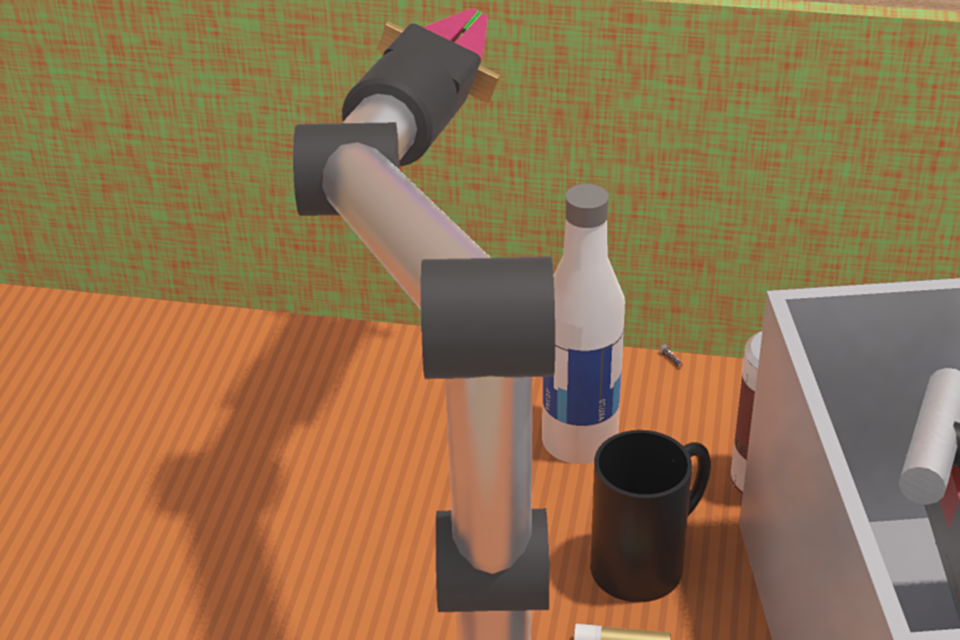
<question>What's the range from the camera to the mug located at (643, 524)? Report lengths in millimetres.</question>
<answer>I'd say 1088 mm.</answer>
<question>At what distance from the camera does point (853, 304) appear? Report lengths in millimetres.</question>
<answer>I'd say 1057 mm.</answer>
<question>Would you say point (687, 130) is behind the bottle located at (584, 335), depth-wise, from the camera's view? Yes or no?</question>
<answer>yes</answer>
